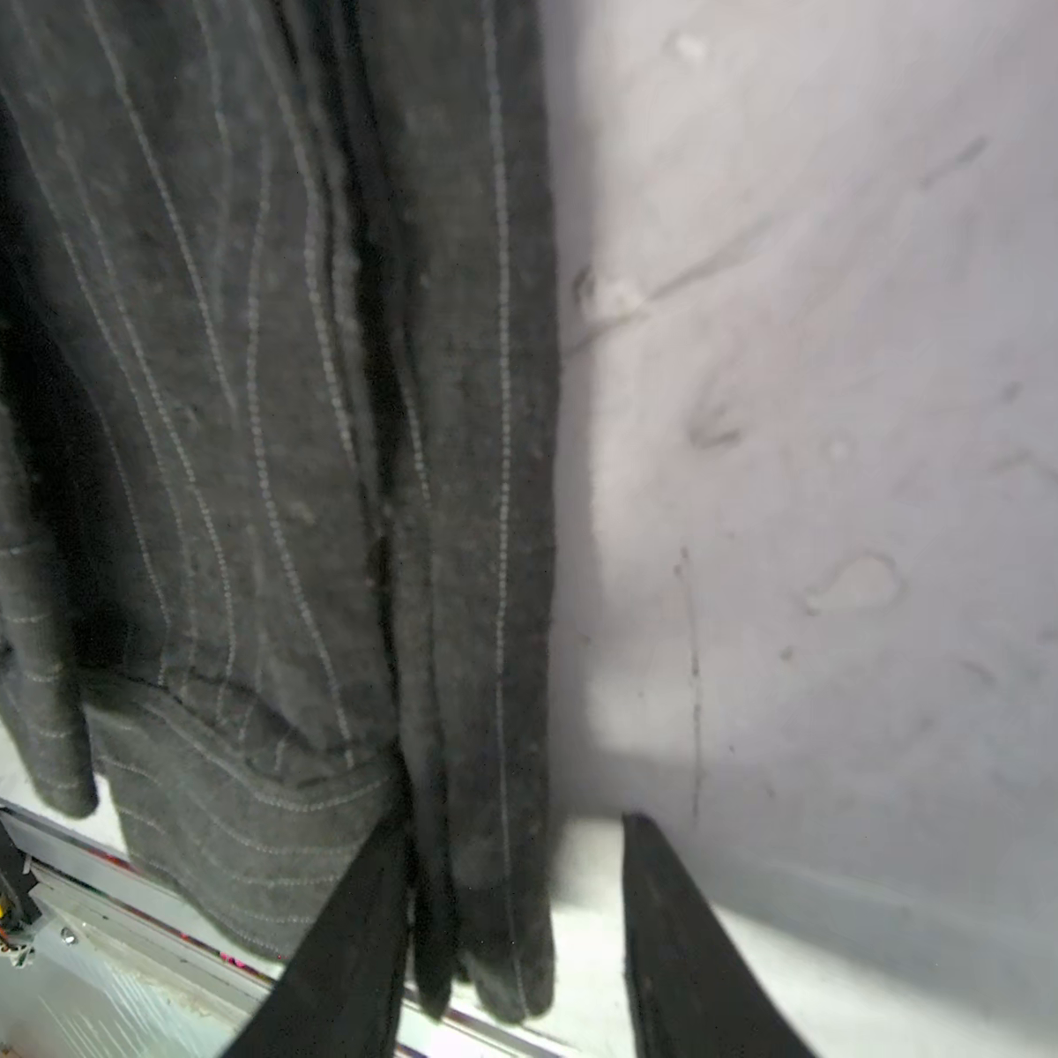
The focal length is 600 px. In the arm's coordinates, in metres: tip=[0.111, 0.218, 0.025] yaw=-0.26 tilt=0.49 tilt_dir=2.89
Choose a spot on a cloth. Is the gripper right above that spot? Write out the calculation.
Cloth: at (115, 277)
Where the gripper would land: (503, 852)
Offset right in the image ≈ -0.049 m
Offset up in the image ≈ 0.078 m
Image right, in the arm's axes = (cos(yaw), sin(yaw)) = (cos(-0.26), sin(-0.26)) = (0.966, -0.257)
Image up, in the arm's axes = (-sin(yaw), cos(yaw)) = (0.257, 0.966)
Move = offset right × image right + offset up × image up = -0.049 × (0.966, -0.257) + 0.078 × (0.257, 0.966) = (-0.027, 0.088) m
Goal = tip + move = (0.111, 0.218) + (-0.027, 0.088) = (0.084, 0.306) m
Distance to move = √((-0.027)² + 0.088²) = 0.092 m
Lined up (within 0.02 m)? 0.092 ≥ 0.02, so no
